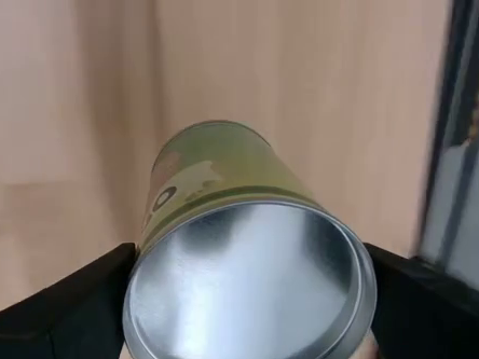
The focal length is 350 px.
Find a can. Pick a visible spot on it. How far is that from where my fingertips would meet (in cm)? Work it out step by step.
Where the fingertips would meet: pixel (250, 255), depth ≈ 10.9 cm
Can: pixel (251, 294), depth ≈ 10.2 cm
Forward = object depth - fingertip depth = 10.2 - 10.9 = -0.7 cm
Right of the fingertips ≈ 0.0 cm
Down from the fingertips ≈ 1.0 cm
Distance = sqrt(forward^2 + right^2 + down^2) = sqrt((-0.7)^2 + 0.0^2 + 1.0^2) = 1.2 cm
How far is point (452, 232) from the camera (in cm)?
144.6
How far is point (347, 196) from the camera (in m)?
0.28
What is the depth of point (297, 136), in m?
0.25
